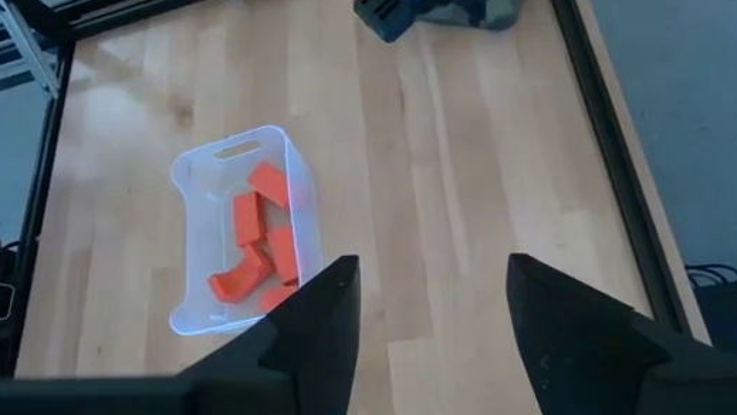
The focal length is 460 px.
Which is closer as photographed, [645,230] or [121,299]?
[645,230]

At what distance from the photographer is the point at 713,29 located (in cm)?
124.9

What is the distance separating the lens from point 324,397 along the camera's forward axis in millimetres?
72

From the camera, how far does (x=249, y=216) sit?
528 mm

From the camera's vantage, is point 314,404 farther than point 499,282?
No

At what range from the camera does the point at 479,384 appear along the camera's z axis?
41.5cm

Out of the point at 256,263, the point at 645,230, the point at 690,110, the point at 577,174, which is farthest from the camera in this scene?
the point at 690,110

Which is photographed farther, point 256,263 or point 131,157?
point 131,157

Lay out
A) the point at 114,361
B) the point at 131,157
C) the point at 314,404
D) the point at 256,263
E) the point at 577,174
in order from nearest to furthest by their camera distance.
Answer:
the point at 314,404 → the point at 577,174 → the point at 256,263 → the point at 114,361 → the point at 131,157

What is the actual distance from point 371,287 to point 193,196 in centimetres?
22.4

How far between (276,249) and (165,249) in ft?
0.54

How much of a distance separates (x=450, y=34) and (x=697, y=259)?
94.7 centimetres

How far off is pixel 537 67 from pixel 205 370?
52.2 centimetres

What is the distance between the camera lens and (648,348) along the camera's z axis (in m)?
0.06

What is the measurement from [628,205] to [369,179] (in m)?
0.26

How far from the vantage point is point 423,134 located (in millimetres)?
517

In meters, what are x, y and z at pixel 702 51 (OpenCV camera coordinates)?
(0.948, -0.441, 1.237)

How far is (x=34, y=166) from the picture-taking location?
689 millimetres

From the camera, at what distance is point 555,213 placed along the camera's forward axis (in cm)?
44.3

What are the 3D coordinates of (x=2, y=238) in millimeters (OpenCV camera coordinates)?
(-508, 43, 657)

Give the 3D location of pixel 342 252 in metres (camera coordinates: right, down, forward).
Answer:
(-0.027, 0.048, 0.499)

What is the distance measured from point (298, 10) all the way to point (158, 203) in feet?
1.06

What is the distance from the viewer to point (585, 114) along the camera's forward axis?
1.533ft
